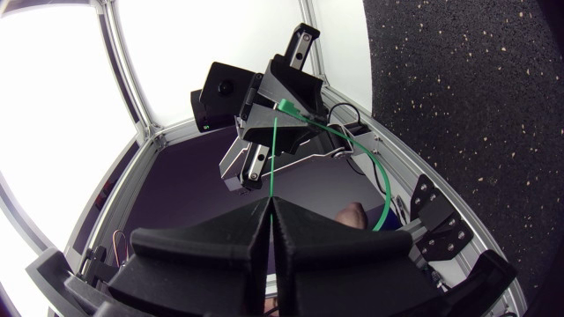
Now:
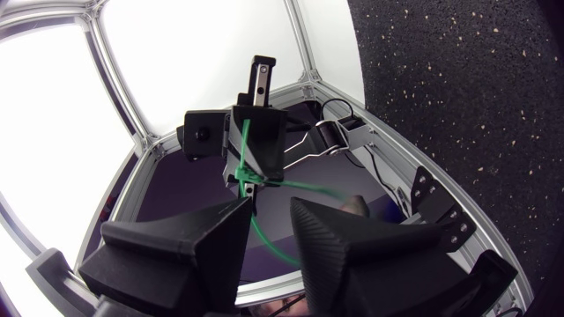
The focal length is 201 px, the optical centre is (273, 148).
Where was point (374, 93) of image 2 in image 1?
[382, 102]
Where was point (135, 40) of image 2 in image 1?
[148, 27]
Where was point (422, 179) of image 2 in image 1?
[423, 186]
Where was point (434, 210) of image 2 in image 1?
[433, 218]
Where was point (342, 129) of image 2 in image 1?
[347, 134]
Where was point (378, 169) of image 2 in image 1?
[378, 177]
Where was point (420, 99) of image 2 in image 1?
[427, 109]
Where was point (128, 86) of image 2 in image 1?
[136, 73]
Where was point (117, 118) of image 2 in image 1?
[122, 104]
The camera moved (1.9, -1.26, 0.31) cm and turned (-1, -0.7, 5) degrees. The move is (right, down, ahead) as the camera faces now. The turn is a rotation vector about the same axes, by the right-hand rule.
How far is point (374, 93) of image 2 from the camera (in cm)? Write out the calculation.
Same point in image 1: (382, 102)
Lens distortion: too large to triangulate
Depth by eye: about 39.8 cm
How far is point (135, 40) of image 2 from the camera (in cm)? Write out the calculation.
Same point in image 1: (148, 27)
Lens distortion: too large to triangulate
Depth by eye: about 55.6 cm
